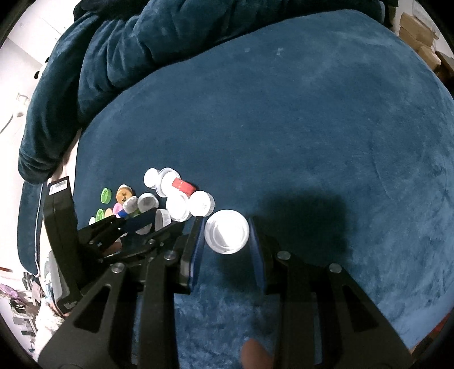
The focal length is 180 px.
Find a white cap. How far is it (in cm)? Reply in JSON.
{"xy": [226, 228], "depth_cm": 11.9}
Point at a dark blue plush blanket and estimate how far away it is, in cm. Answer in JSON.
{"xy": [314, 125], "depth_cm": 18.6}
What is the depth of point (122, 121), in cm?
35.5
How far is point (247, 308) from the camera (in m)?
0.154
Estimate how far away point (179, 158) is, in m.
0.248
